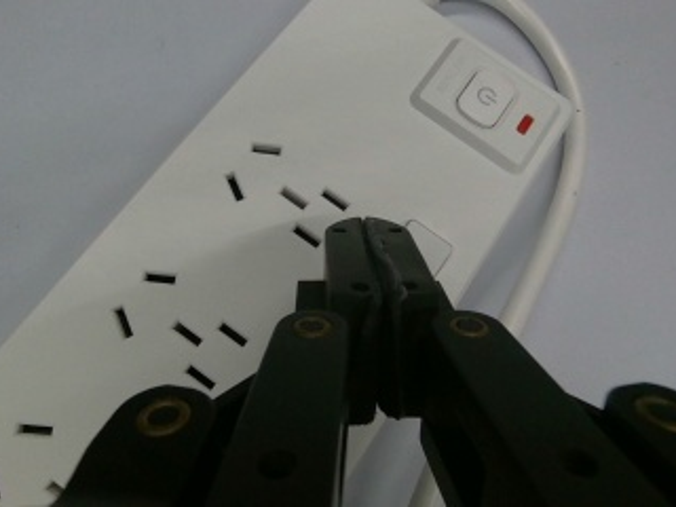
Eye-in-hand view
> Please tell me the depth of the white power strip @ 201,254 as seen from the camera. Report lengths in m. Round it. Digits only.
0.12
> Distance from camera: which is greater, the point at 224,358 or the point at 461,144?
point at 461,144
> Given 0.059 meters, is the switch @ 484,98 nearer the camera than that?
No
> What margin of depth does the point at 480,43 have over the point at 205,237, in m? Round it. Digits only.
0.02
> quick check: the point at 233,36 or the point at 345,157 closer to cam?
point at 345,157
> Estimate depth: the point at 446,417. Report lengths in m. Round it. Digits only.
0.07
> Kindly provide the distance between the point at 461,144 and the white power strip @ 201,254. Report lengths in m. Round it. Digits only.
0.08
